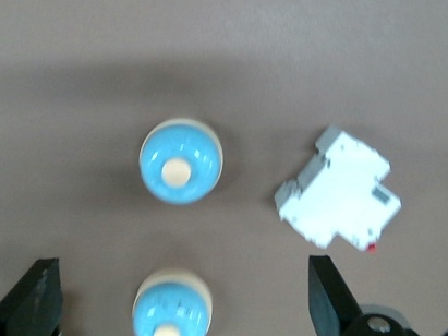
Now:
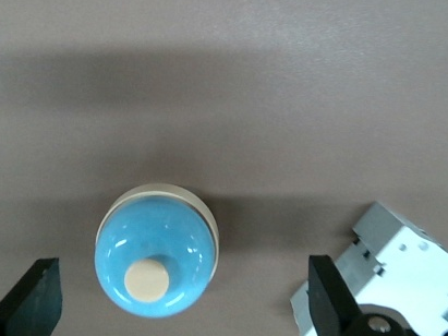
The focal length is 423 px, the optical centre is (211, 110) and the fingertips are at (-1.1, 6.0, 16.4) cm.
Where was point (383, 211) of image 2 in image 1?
[335, 129]
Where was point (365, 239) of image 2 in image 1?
[322, 148]
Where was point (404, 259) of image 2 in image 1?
[343, 154]
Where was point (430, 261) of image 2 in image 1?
[360, 155]
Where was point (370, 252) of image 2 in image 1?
[324, 156]
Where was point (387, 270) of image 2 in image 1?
[332, 163]
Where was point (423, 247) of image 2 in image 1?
[355, 146]
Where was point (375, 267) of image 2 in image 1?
[325, 163]
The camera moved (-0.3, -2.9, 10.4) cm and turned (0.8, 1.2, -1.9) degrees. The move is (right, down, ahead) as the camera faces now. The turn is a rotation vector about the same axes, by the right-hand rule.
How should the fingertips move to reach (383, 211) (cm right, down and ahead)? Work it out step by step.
In image 1: (335, 129)
Lens distortion: small
Corrected for the turn = (335, 129) rotated by (-0.8, -1.2, 1.9) degrees = (325, 139)
Disparity in y = 139 − 211 = -72 px
Pixels from centre = 139 − 110 = 29 px
Depth = (focal length × move down − pixels from centre × move ahead) / disparity = (423 × (-2.9) − 29 × 10.4) / (-72) = (-1226.7 − 301.6) / (-72) = -1528.3 / (-72) = 21.2 cm
Right of the camera = (x − centre x) × depth / focal length = (383 − 211) × 21.2 / 423 = 8.6 cm
Down from the camera = (y − centre y) × depth / focal length = (211 − 110) × 21.2 / 423 = 5.1 cm
Offset = (right, down, depth) − fingertips = (8.6, 5.1, 21.2) − (-1.1, 6.0, 16.4) = (9.7, -0.9, 4.8) cm
Would closing now pinch that exact spot? no
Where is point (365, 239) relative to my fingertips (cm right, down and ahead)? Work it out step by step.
In image 1: (322, 148)
Lens distortion: small
Corrected for the turn = (322, 148) rotated by (-0.8, -1.2, 1.9) degrees = (311, 157)
Disparity in y = 157 − 239 = -82 px
Pixels from centre = 157 − 110 = 47 px
Depth = (focal length × move down − pixels from centre × move ahead) / disparity = (423 × (-2.9) − 47 × 10.4) / (-82) = (-1226.7 − 488.8) / (-82) = -1715.5 / (-82) = 20.9 cm
Right of the camera = (x − centre x) × depth / focal length = (365 − 211) × 20.9 / 423 = 7.6 cm
Down from the camera = (y − centre y) × depth / focal length = (239 − 110) × 20.9 / 423 = 6.4 cm
Offset = (right, down, depth) − fingertips = (7.6, 6.4, 20.9) − (-1.1, 6.0, 16.4) = (8.7, 0.4, 4.5) cm
Would closing now pinch that exact spot? no
